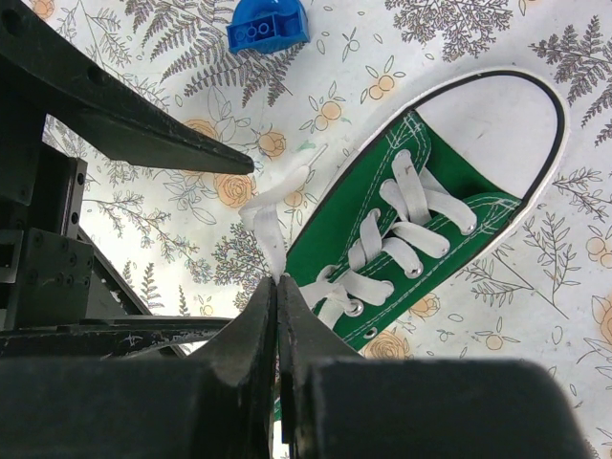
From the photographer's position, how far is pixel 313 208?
0.27m

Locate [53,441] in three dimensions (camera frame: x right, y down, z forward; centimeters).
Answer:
(-1.9, 1.6, 2.9)

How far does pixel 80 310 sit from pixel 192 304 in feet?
0.38

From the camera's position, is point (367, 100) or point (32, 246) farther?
point (367, 100)

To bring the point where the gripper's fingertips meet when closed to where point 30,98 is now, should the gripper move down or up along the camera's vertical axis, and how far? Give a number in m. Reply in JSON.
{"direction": "up", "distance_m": 0.067}

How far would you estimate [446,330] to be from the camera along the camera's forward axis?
260 millimetres

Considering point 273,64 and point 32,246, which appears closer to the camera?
point 32,246

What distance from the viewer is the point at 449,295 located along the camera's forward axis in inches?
10.15

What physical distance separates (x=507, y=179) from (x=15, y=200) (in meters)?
0.21

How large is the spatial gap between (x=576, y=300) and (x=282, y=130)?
0.20 metres

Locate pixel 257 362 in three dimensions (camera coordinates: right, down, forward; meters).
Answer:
(-0.009, 0.024, 0.073)

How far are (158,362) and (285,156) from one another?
0.25m

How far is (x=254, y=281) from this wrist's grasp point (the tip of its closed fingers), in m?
0.14

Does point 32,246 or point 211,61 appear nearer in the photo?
point 32,246

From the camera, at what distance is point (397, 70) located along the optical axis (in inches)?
10.09

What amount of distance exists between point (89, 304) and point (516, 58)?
34.1 cm

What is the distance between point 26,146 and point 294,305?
0.12 metres

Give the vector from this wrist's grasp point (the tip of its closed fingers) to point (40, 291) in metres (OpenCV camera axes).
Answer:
(-0.097, 0.005, 0.011)

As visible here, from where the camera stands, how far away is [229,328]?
9.5 cm

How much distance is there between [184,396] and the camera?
0.03 m

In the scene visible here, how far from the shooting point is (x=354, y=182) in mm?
237

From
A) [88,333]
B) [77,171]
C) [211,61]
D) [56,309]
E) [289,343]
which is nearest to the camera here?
[289,343]

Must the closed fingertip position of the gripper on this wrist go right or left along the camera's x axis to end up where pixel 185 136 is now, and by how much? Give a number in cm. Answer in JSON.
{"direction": "left", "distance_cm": 4.1}

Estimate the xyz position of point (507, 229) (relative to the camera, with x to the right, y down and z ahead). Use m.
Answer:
(0.105, 0.000, 0.222)

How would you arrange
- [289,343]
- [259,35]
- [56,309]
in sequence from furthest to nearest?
[259,35], [56,309], [289,343]

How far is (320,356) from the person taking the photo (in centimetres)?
7.9

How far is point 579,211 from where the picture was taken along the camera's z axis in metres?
0.24
